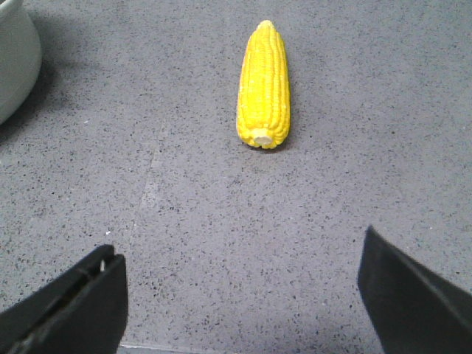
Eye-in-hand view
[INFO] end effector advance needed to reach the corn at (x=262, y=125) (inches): 8.8
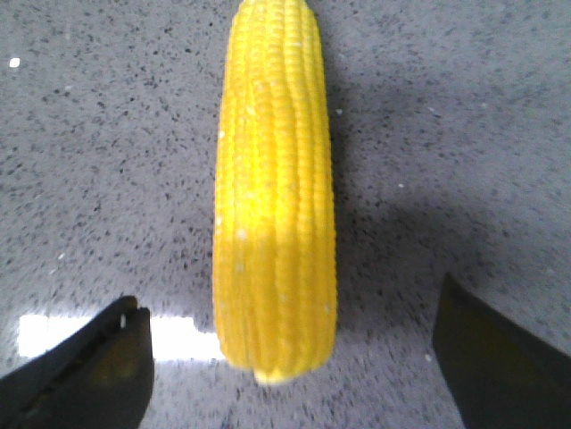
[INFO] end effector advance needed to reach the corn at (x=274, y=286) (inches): 1.8
